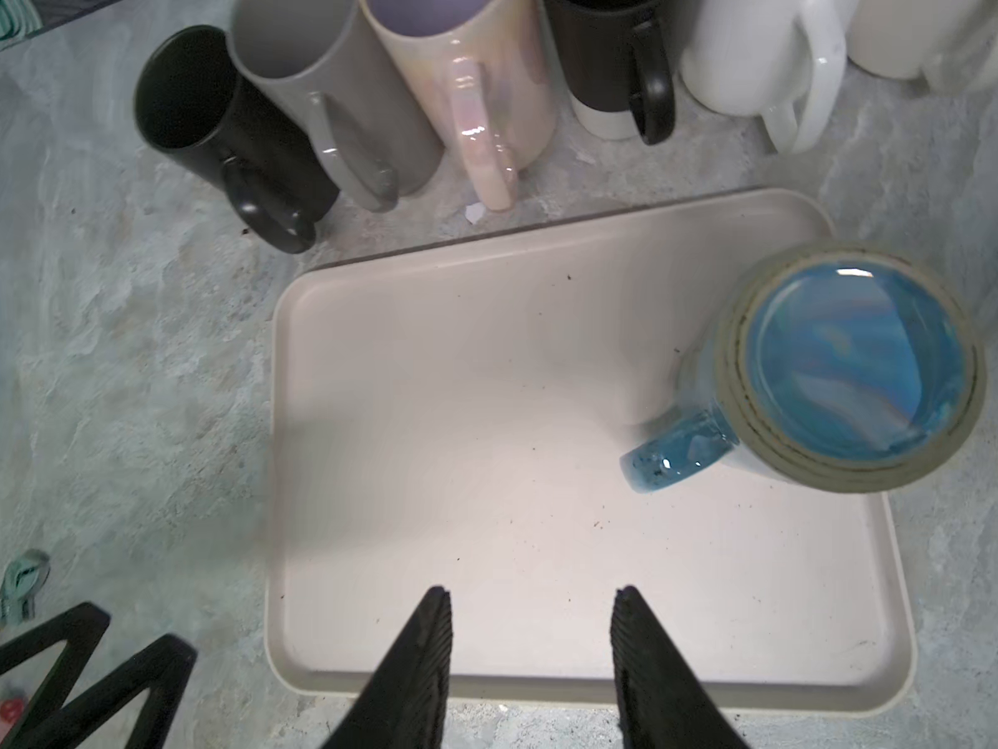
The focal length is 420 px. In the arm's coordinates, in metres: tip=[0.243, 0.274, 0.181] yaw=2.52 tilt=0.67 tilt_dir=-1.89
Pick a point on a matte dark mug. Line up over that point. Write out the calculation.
Matte dark mug: at (203, 92)
Spot straight below the gripper: (588, 509)
Gap right in the image ≈ -0.255 m
Gap up in the image ≈ 0.259 m
Image right, in the arm's axes = (cos(yaw), sin(yaw)) = (cos(2.52), sin(2.52)) = (-0.813, 0.582)
Image up, in the arm's axes = (-sin(yaw), cos(yaw)) = (-0.582, -0.813)
Move = gap right * image right + gap up * image up = -0.255 * (-0.813, 0.582) + 0.259 * (-0.582, -0.813) = (0.057, -0.359) m
Target = tip + move = (0.243, 0.274) + (0.057, -0.359) = (0.300, -0.085) m
Distance to move = sqrt(0.057^2 + (-0.359)^2) = 0.363 m
Lined up to begin with (within 0.02 m)? 0.363 >= 0.02, so no
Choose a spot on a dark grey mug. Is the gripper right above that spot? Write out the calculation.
Dark grey mug: at (369, 138)
Spot straight below the gripper: (588, 509)
Gap right in the image ≈ -0.128 m
Gap up in the image ≈ 0.212 m
Image right, in the arm's axes = (cos(yaw), sin(yaw)) = (cos(2.52), sin(2.52)) = (-0.813, 0.582)
Image up, in the arm's axes = (-sin(yaw), cos(yaw)) = (-0.582, -0.813)
Move = gap right * image right + gap up * image up = -0.128 * (-0.813, 0.582) + 0.212 * (-0.582, -0.813) = (-0.019, -0.247) m
Target = tip + move = (0.243, 0.274) + (-0.019, -0.247) = (0.224, 0.027) m
Distance to move = sqrt((-0.019)^2 + (-0.247)^2) = 0.248 m
Lined up (within 0.02 m)? 0.248 >= 0.02, so no
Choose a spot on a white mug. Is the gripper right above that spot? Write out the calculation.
White mug: at (951, 40)
Spot straight below the gripper: (588, 509)
Gap right in the image ≈ 0.204 m
Gap up in the image ≈ 0.243 m
Image right, in the arm's axes = (cos(yaw), sin(yaw)) = (cos(2.52), sin(2.52)) = (-0.813, 0.582)
Image up, in the arm's axes = (-sin(yaw), cos(yaw)) = (-0.582, -0.813)
Move = gap right * image right + gap up * image up = 0.204 * (-0.813, 0.582) + 0.243 * (-0.582, -0.813) = (-0.307, -0.079) m
Target = tip + move = (0.243, 0.274) + (-0.307, -0.079) = (-0.064, 0.195) m
Distance to move = sqrt((-0.307)^2 + (-0.079)^2) = 0.317 m
Lined up (within 0.02 m)? 0.317 >= 0.02, so no
